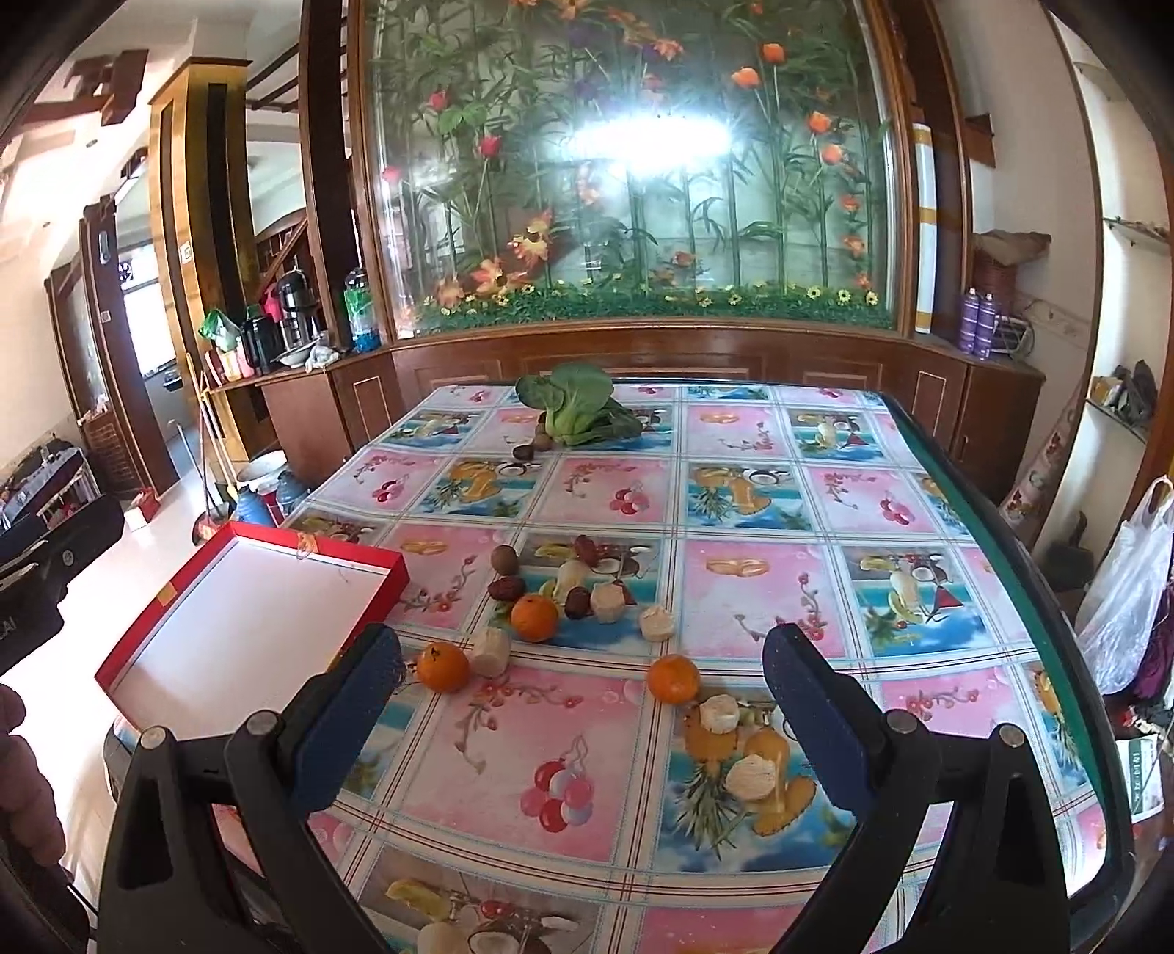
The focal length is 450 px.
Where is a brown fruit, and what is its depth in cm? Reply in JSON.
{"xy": [503, 561], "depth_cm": 35.3}
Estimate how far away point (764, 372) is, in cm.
125.2
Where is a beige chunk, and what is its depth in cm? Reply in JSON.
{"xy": [752, 776], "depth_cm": 18.7}
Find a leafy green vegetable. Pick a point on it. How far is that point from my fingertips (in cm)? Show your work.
Where the fingertips would meet: at (585, 620), depth ≈ 12.9 cm
Leafy green vegetable: at (577, 398), depth ≈ 52.4 cm
Forward = object depth - fingertip depth = 52.4 - 12.9 = 39.5 cm
Right of the fingertips ≈ -0.7 cm
Down from the fingertips ≈ -15.1 cm
Distance = √(forward² + right² + down²) = √(39.5² + (-0.7)² + (-15.1)²) = 42.3 cm
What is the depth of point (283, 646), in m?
0.291
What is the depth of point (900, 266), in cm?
101.8
